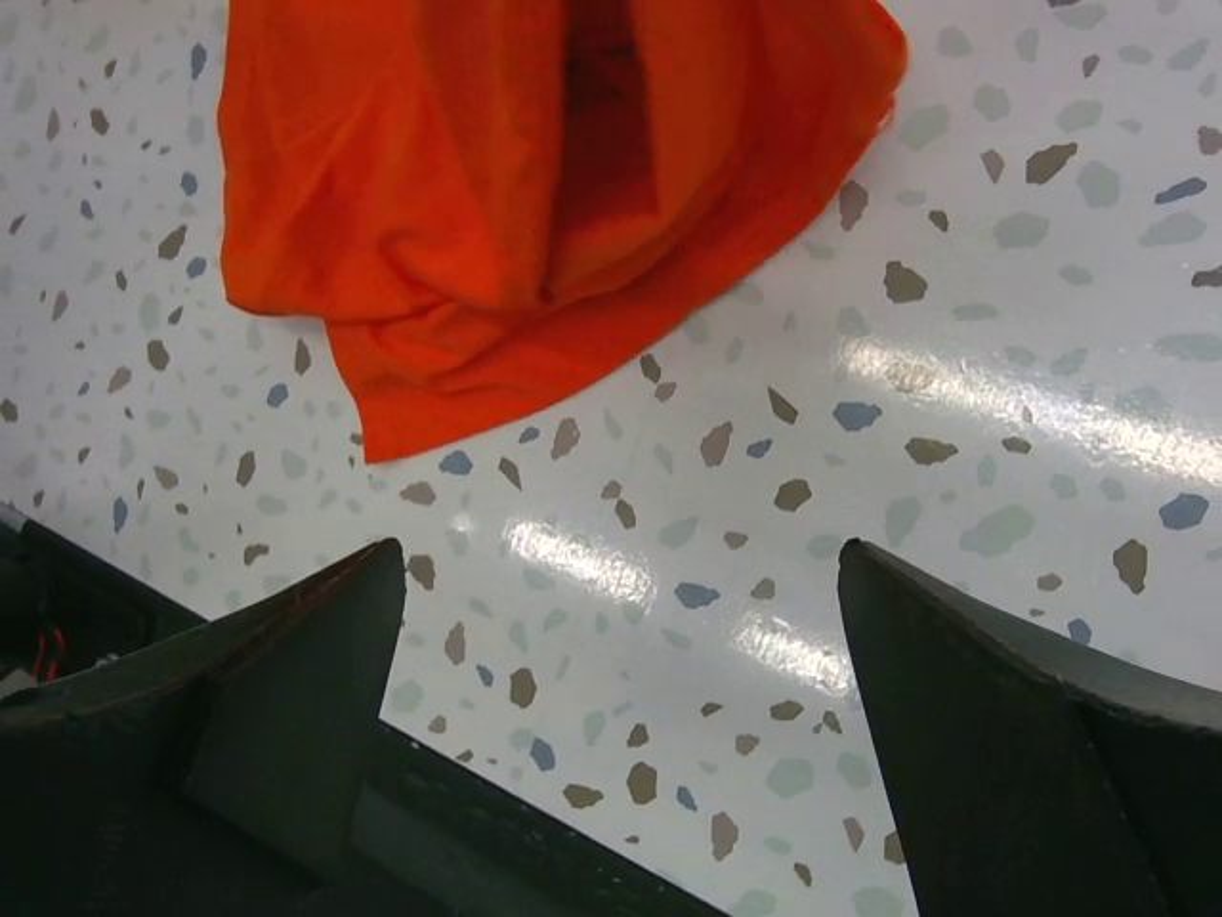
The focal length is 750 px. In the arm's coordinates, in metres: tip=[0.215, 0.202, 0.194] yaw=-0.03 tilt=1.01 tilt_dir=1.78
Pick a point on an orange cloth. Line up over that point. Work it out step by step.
Orange cloth: at (503, 190)
Spot straight below the gripper: (773, 549)
Offset right in the image ≈ -0.073 m
Offset up in the image ≈ 0.124 m
Image right, in the arm's axes = (cos(yaw), sin(yaw)) = (cos(-0.03), sin(-0.03)) = (1.000, -0.030)
Image up, in the arm's axes = (-sin(yaw), cos(yaw)) = (0.030, 1.000)
Move = offset right × image right + offset up × image up = -0.073 × (1.000, -0.030) + 0.124 × (0.030, 1.000) = (-0.069, 0.126) m
New position = tip + move = (0.215, 0.202) + (-0.069, 0.126) = (0.146, 0.328) m
Length of the move = √((-0.069)² + 0.126²) = 0.144 m
Lined up before the move (within 0.02 m)? 0.144 ≥ 0.02, so no
